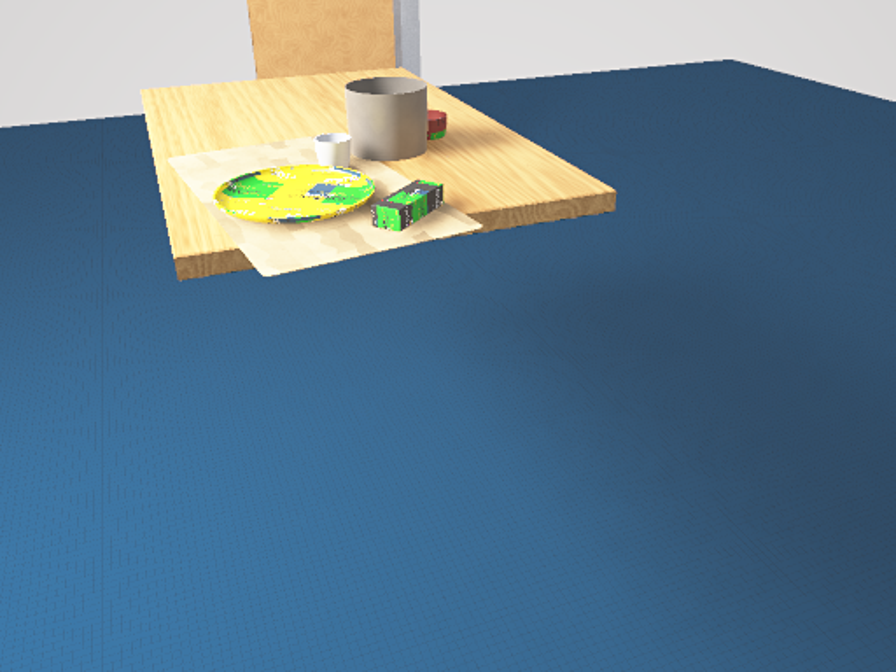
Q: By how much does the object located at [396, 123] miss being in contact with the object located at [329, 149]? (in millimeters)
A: 23
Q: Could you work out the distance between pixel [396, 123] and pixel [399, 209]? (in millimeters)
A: 253
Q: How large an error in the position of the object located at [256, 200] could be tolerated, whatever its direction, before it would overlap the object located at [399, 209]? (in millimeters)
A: 31
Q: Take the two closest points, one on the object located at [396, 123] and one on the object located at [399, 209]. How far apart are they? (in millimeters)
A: 156
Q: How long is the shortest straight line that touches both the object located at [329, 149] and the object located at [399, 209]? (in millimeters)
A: 149
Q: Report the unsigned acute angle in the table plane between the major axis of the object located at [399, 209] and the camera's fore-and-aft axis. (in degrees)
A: 29
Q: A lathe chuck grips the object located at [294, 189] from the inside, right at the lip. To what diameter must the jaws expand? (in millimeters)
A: 184
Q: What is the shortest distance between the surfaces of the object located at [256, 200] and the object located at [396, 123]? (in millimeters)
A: 80
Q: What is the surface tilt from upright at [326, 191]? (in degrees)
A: 90
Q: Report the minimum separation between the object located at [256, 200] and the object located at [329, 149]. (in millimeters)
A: 17
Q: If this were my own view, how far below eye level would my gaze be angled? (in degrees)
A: 30
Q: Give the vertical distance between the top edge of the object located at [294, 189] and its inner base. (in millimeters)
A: 11
